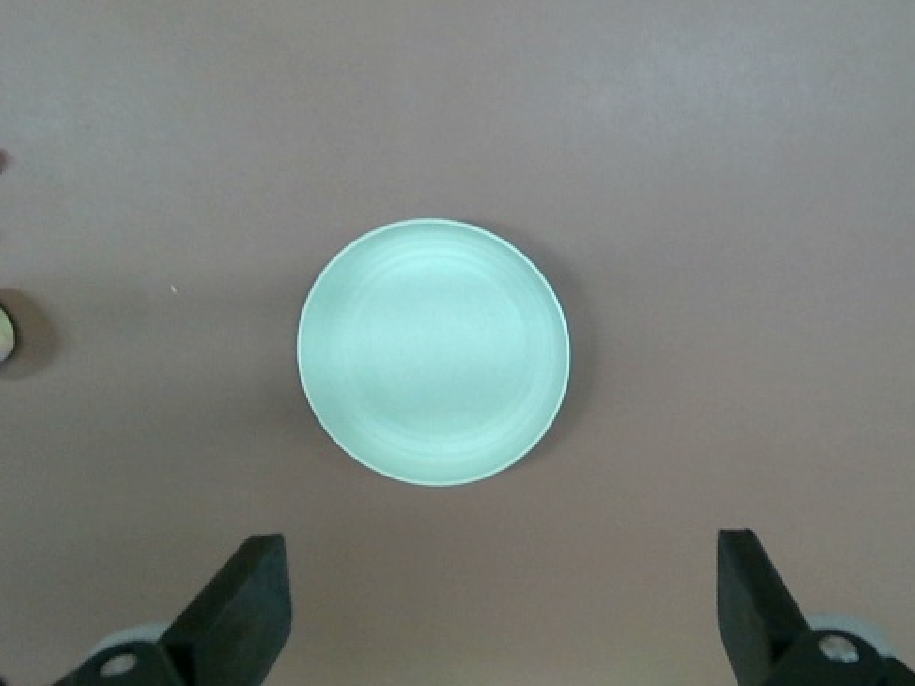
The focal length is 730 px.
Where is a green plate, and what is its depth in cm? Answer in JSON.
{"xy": [431, 341], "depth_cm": 61.6}
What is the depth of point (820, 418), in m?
0.621
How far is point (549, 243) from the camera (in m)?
0.604
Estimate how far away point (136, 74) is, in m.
0.592
